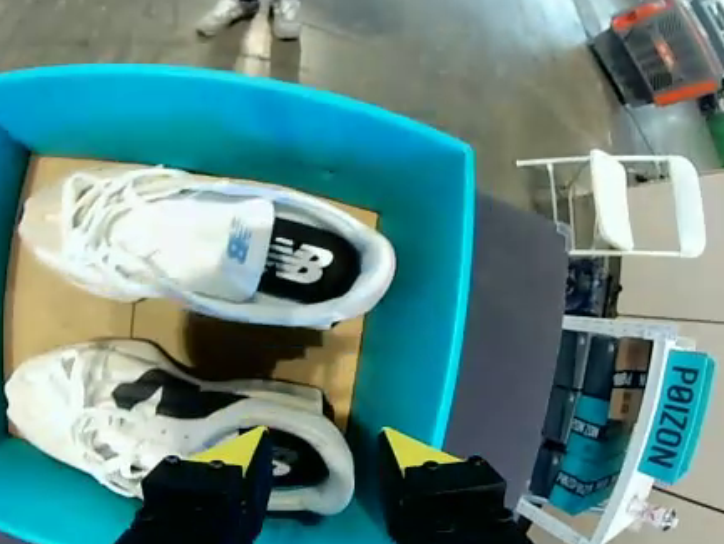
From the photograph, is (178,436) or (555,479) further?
(555,479)

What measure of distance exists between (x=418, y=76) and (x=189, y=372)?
1471 millimetres

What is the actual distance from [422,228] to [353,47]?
1.313 meters

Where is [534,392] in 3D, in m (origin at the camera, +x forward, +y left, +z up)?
(0.433, -0.246, -0.162)

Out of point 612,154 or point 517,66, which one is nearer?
point 517,66

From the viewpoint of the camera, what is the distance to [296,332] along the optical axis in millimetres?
306

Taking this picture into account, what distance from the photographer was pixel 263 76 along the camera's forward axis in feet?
3.554

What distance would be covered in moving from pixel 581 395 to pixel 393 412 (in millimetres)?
1199

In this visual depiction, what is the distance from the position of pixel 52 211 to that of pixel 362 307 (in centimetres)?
22.3

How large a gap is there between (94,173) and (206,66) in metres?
1.119

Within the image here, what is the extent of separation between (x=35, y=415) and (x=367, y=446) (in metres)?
0.277

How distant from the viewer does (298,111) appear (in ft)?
0.619

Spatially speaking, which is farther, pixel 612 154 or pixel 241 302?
pixel 612 154

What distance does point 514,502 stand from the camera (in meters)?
0.423

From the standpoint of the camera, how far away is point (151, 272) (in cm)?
17.7

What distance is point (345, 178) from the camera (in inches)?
10.82

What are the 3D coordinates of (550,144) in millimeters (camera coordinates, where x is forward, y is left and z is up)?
(1657, -1051, 712)

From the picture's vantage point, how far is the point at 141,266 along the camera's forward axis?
175 millimetres

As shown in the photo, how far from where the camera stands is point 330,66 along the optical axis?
1183 mm

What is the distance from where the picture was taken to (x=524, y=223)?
434 millimetres

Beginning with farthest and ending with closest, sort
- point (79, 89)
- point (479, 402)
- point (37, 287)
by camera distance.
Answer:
point (479, 402) → point (37, 287) → point (79, 89)

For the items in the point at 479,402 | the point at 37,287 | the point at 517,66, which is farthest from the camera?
the point at 517,66

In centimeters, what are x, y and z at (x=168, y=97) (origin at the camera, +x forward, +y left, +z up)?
(16.6, 11.0, 10.5)
